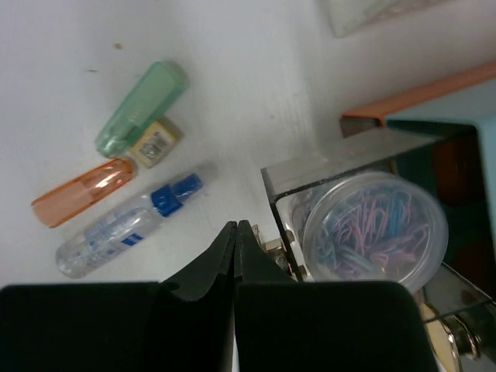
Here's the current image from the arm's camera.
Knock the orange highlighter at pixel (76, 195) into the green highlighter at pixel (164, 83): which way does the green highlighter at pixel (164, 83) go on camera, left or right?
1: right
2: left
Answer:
1
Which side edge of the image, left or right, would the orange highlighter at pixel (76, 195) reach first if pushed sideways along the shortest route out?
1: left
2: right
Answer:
1
